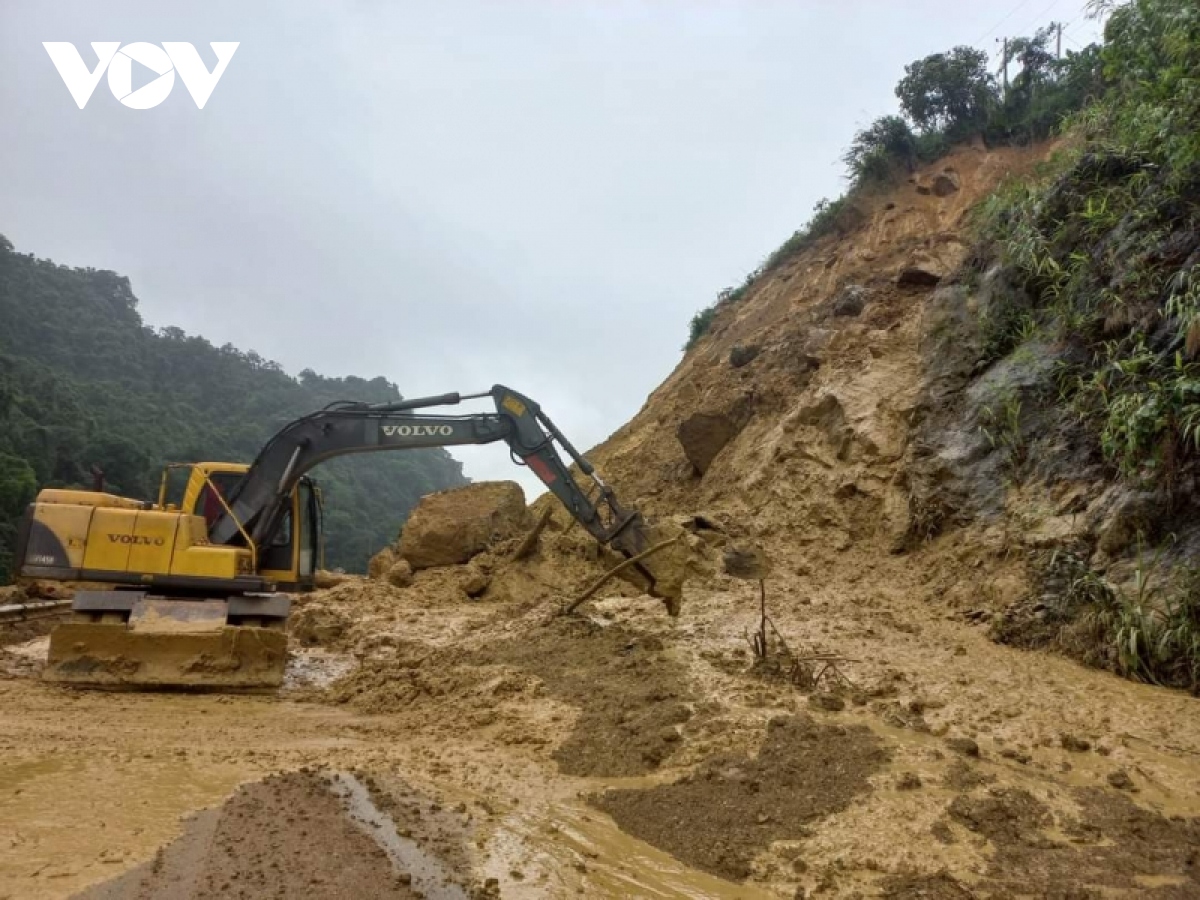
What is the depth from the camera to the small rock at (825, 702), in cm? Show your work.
Opposite edges: (809, 701), (844, 703)
True span across the view ≈ 24.8 cm
Span in pixels = √((844 - 809)² + (703 - 701)²) = 35 px
Focal length ≈ 830 px
Depth = focal length × true span / span in pixels = 830 × 24.8 / 35 = 588.1 cm
